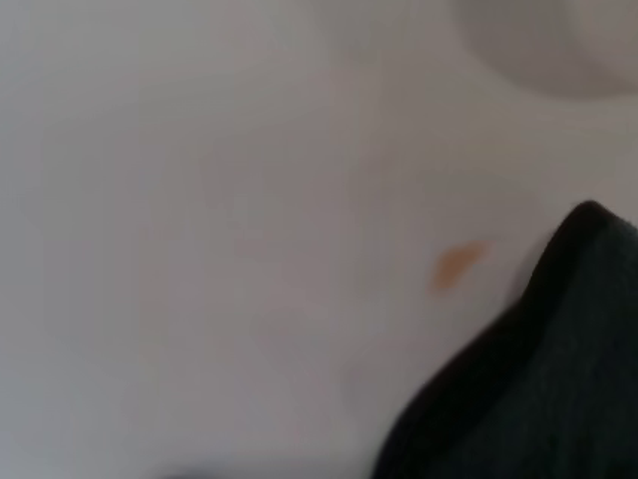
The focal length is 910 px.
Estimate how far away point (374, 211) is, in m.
0.24
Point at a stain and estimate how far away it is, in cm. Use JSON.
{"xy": [458, 263], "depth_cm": 22.9}
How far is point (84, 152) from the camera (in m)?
0.25
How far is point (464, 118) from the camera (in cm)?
24.8
